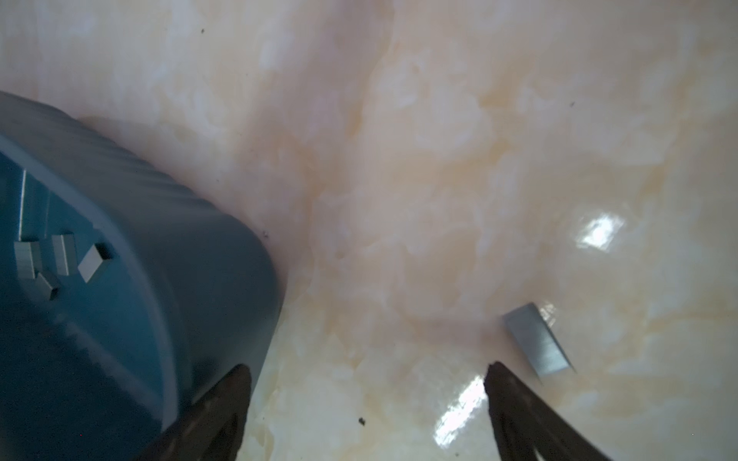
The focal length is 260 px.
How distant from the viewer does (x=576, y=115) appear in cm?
9.1

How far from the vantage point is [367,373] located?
0.127 metres

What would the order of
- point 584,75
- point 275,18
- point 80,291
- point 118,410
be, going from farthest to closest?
1. point 80,291
2. point 118,410
3. point 275,18
4. point 584,75

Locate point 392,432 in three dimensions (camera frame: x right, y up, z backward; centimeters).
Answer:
(1.2, -9.3, -12.7)

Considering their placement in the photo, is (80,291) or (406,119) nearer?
(406,119)

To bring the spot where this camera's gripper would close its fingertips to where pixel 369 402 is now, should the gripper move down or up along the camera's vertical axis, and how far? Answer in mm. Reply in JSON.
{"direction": "down", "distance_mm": 29}

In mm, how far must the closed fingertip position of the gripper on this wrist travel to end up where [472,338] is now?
49

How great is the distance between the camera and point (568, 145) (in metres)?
0.093

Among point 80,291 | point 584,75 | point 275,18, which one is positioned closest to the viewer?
point 584,75

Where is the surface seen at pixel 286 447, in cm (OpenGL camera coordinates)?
(-4.6, -11.7, -14.8)

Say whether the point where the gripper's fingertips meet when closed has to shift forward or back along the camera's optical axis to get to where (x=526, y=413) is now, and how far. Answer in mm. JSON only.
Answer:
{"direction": "back", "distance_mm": 24}

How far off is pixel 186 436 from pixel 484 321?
0.342ft

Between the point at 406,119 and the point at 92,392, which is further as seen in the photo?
the point at 92,392

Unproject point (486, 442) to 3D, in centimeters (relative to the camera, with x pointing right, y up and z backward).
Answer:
(5.3, -8.7, -11.4)

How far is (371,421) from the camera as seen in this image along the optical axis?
0.130m

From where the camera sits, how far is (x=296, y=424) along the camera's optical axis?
14.4cm

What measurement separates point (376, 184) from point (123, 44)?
17.2cm

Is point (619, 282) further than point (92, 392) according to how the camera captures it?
No

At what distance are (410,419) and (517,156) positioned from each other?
0.391 feet

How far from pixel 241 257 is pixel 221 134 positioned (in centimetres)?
6.6

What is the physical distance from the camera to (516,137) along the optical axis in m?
0.097

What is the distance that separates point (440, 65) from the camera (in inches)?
4.04

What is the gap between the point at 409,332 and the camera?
11.8 centimetres

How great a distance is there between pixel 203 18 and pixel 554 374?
0.737 feet

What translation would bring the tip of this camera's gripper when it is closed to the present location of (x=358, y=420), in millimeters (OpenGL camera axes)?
(-4, -40, -38)

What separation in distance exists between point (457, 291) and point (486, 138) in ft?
0.195

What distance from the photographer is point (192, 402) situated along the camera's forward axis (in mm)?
78
